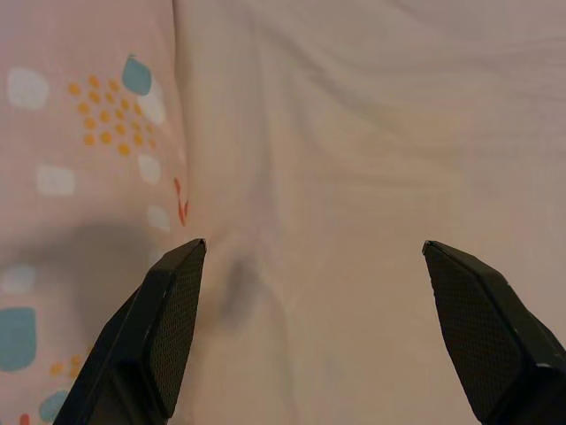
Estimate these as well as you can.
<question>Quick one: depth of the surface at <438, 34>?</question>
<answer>34.0 cm.</answer>
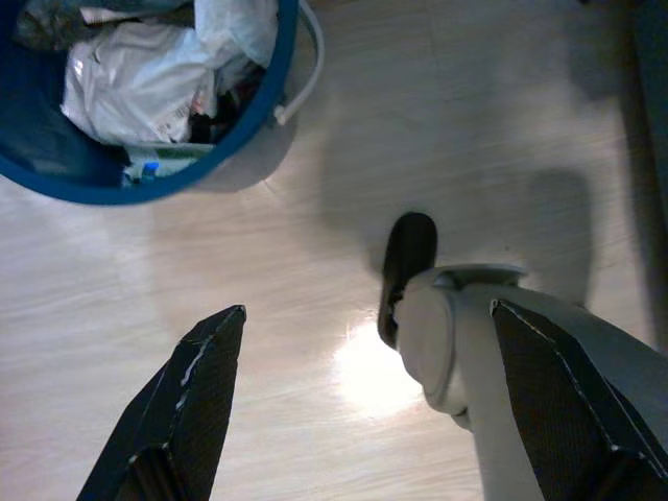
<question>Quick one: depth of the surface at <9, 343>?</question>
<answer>61.2 cm.</answer>
